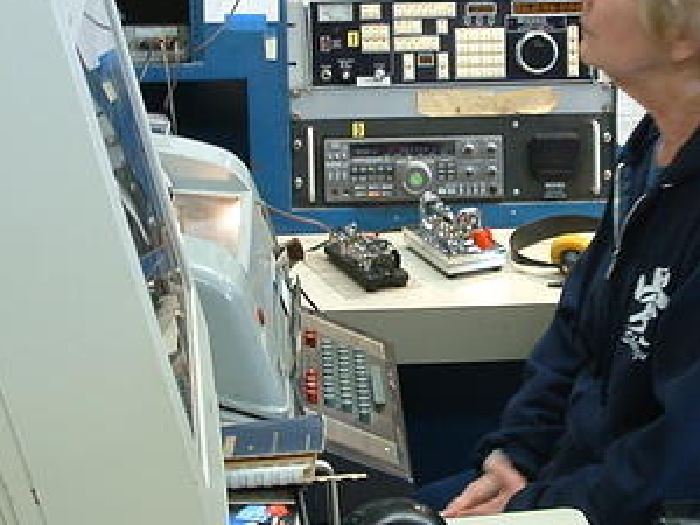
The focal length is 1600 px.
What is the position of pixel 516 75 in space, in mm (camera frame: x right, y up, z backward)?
(306, 343, -2914)

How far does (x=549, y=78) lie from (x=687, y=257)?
1.24m

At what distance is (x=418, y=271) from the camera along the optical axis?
8.65 ft

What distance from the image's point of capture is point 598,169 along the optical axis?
2.95m

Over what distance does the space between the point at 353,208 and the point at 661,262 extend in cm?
121

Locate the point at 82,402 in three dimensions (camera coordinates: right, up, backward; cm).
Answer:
(-15, -8, -93)

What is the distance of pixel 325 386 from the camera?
2.08 metres

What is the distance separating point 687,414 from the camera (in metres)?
1.67

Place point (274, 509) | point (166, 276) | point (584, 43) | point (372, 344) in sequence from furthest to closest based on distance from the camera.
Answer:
point (372, 344) > point (584, 43) > point (274, 509) > point (166, 276)

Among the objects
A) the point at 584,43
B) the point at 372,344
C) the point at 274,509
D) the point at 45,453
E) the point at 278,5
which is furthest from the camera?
the point at 278,5

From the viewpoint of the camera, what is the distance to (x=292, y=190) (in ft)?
9.63

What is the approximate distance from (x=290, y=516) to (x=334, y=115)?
1.58 metres

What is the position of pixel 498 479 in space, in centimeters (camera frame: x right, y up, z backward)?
(19, -28, -206)

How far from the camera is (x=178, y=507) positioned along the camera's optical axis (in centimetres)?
97

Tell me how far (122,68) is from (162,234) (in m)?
0.13

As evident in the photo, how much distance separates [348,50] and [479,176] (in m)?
0.33

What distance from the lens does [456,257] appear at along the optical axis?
261cm

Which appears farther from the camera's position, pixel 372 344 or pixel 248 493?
pixel 372 344

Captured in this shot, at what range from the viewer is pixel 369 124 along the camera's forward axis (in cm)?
292

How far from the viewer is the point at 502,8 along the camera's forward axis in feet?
9.51

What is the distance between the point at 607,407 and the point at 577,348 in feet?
0.96

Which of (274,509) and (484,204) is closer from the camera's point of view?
(274,509)
